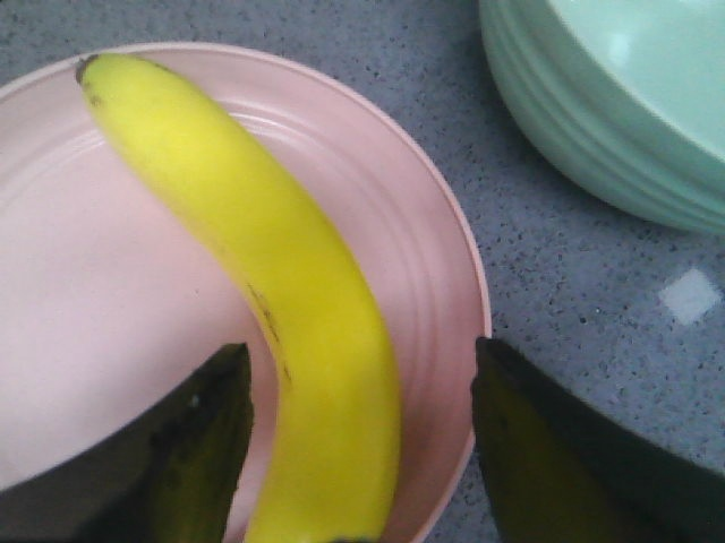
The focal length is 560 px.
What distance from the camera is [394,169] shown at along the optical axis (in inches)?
8.40

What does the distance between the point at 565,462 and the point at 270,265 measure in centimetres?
10.1

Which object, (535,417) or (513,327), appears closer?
(535,417)

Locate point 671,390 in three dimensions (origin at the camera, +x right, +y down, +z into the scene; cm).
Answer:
(12.3, 5.7, 22.6)

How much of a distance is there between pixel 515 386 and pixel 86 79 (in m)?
0.158

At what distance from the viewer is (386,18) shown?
257 mm

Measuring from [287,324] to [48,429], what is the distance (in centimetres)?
8.8

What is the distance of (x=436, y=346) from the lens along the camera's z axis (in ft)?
0.658

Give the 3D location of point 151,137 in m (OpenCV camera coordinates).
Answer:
(-0.062, -0.033, 0.164)

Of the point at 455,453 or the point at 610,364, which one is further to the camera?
the point at 610,364

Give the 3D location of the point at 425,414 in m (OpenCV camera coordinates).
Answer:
(0.021, 0.056, 0.189)

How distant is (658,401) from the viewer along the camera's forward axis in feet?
0.733

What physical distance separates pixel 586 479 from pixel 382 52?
218 mm

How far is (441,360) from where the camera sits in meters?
0.198

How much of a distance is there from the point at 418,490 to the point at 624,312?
0.119 metres

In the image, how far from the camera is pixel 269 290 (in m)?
0.155

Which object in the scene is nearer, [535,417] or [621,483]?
[621,483]

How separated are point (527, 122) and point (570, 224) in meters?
0.057

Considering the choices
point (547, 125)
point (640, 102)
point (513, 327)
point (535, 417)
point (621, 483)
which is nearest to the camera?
point (621, 483)

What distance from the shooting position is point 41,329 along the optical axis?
18.5 centimetres

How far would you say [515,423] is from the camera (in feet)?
0.300

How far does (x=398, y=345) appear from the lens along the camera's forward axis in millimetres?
205

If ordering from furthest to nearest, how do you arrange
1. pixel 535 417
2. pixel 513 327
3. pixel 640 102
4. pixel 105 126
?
1. pixel 513 327
2. pixel 105 126
3. pixel 640 102
4. pixel 535 417
